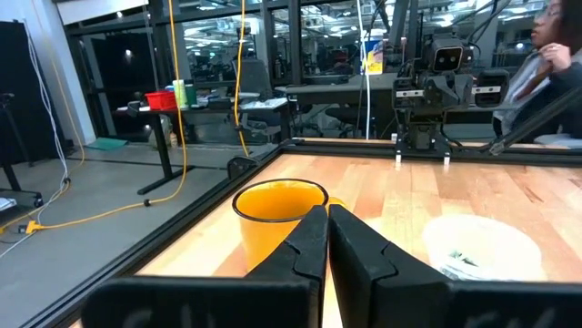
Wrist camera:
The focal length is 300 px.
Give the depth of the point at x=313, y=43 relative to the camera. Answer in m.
Close to 1.218 m.
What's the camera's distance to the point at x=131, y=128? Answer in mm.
4695 mm from the camera.
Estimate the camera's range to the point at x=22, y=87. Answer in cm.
Around 348.4 cm.
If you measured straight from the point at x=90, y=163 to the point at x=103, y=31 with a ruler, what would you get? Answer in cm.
It comes to 188.8 cm.
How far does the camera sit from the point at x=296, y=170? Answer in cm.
Around 71.0 cm.
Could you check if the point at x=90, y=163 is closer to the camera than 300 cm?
no
